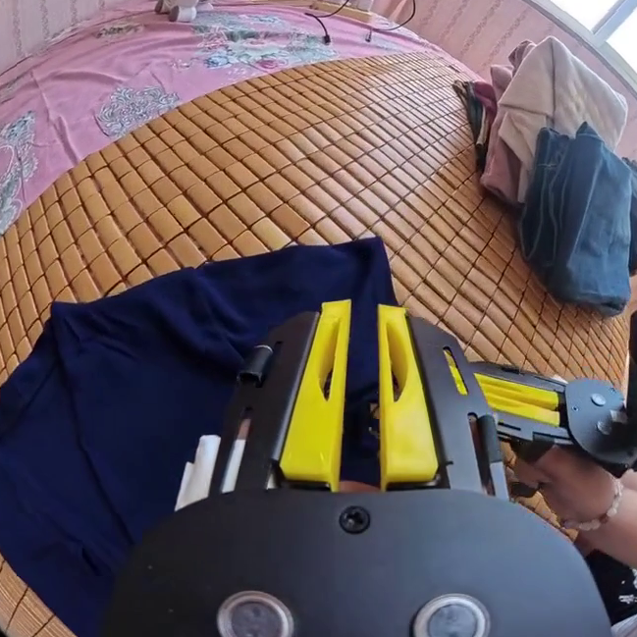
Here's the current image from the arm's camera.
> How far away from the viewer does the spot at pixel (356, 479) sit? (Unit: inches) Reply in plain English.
The spot at pixel (356, 479) is at a depth of 8 in.
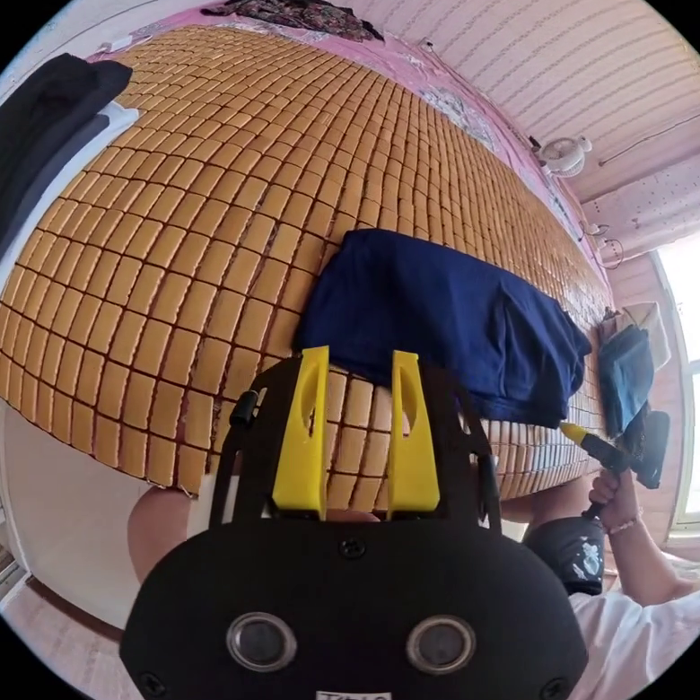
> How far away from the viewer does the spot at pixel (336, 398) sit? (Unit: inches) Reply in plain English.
The spot at pixel (336, 398) is at a depth of 8 in.
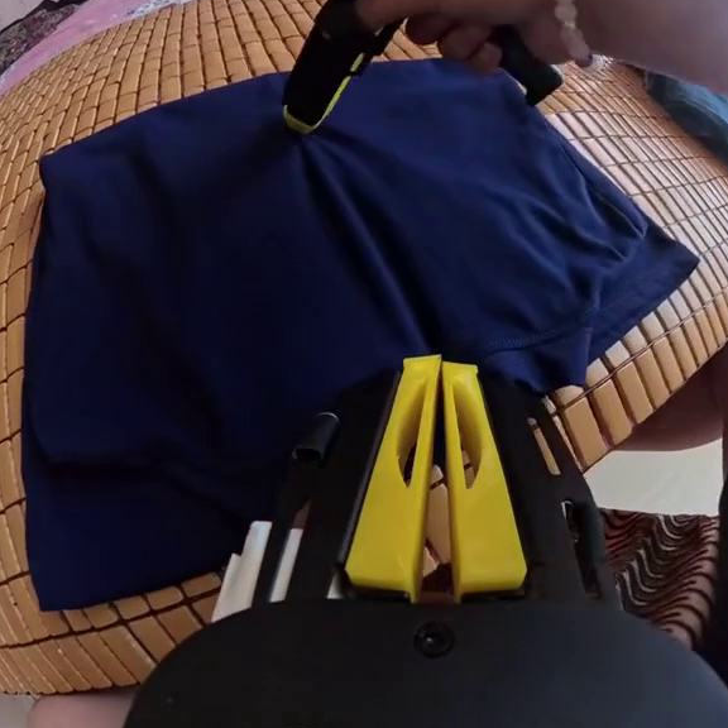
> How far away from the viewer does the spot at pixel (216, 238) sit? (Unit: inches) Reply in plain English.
The spot at pixel (216, 238) is at a depth of 8 in.
